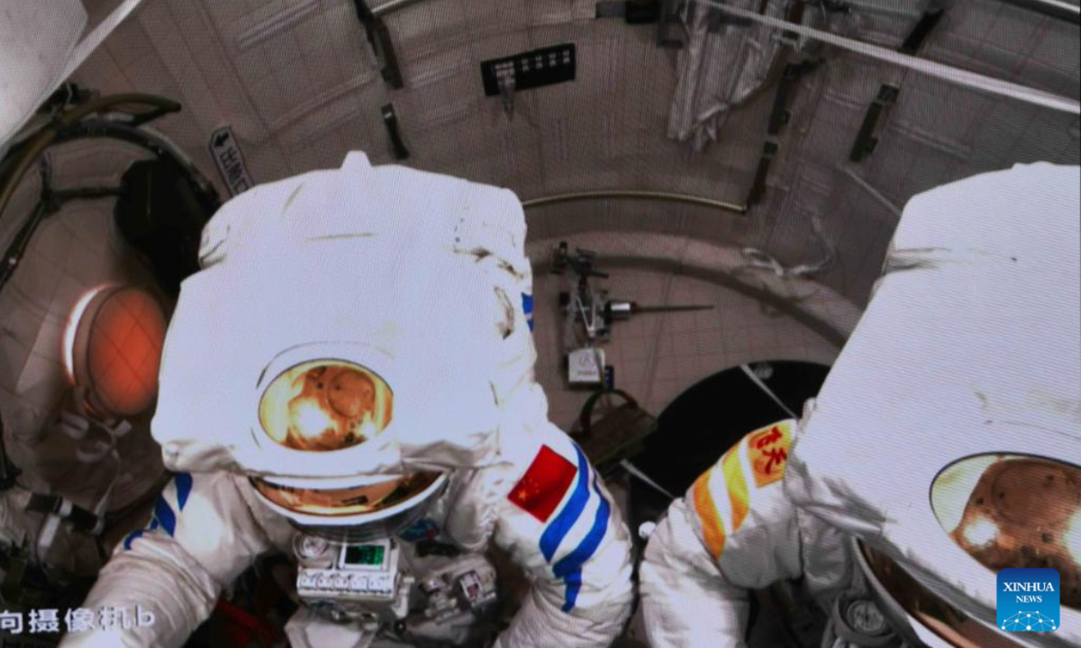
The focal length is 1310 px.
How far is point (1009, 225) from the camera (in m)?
1.887
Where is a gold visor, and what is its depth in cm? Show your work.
Pixel: (346, 496)
Edges: (259, 493), (431, 485)
Size in the image = √((431 − 259)² + (493 − 485)²) = 172 px
Real size ≈ 25.0 cm
Depth = focal length × real size / size in the image = 1310 × 25.0 / 172 = 190.4 cm
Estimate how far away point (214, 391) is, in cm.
184.9
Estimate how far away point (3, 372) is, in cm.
218.2
